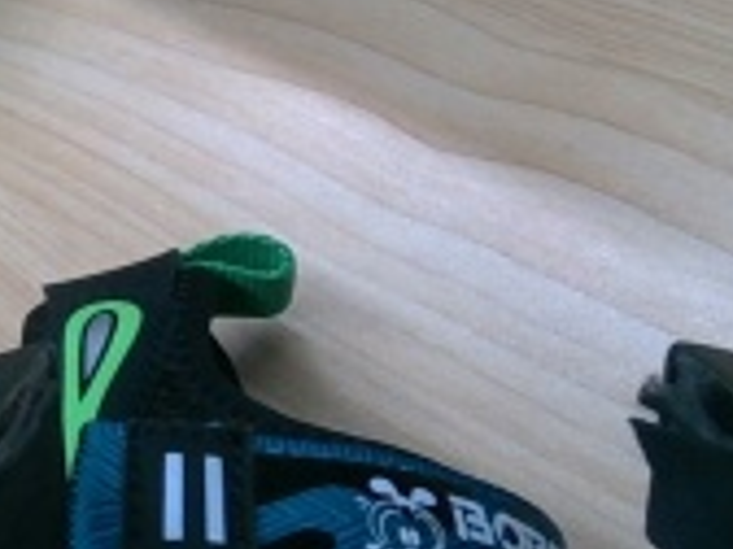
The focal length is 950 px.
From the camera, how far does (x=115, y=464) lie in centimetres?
7.9

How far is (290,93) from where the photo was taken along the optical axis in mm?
199

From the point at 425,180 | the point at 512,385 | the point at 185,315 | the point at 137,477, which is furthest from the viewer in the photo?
the point at 425,180

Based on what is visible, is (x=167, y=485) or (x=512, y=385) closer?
(x=167, y=485)

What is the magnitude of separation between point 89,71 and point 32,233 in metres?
0.042

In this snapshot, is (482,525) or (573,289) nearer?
(482,525)

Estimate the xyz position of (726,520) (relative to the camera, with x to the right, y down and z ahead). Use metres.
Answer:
(0.032, 0.022, 0.087)

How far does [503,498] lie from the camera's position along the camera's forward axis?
0.327 feet

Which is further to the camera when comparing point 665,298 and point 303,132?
point 303,132

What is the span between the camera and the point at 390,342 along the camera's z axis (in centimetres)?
17.0

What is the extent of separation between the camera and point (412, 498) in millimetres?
94

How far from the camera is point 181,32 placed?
0.696ft

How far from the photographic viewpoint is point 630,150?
18.0cm

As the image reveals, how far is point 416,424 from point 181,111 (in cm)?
8.7

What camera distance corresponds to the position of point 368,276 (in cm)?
17.6

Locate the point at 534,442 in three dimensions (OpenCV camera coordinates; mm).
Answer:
(27, 28, 157)

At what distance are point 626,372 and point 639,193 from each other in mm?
34

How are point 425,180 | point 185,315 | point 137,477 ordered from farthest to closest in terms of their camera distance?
point 425,180 > point 185,315 > point 137,477

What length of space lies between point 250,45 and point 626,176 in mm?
84

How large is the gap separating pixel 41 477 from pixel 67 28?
0.165 m

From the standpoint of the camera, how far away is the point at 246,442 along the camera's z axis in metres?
0.097

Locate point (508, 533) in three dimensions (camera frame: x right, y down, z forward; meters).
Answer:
(0.014, 0.027, 0.098)

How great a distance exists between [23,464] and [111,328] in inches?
1.46
